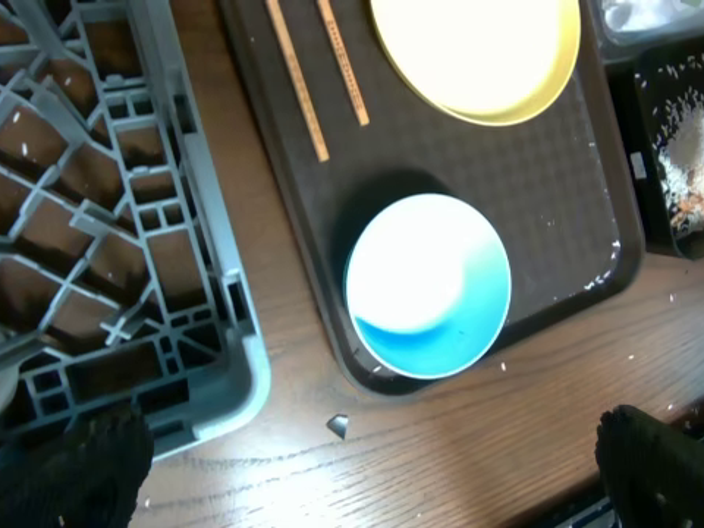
The hand-frame displacement from the fingertips to the round yellow plate @ (480, 52) is 8.9 cm right, 5.8 cm up and 34.3 cm forward.
In the gripper's forward direction, the gap from the tips to the dish rack @ (57, 176) measures 19.4 cm.
In the left-right direction, the dish rack @ (57, 176) is displaced from the claw by 17.8 cm left.
Relative to the jaws, the side-to-side position of the light blue bowl @ (429, 277) is 4.5 cm right.
The distance from the camera to the light blue bowl @ (429, 277) is 35.8 cm.
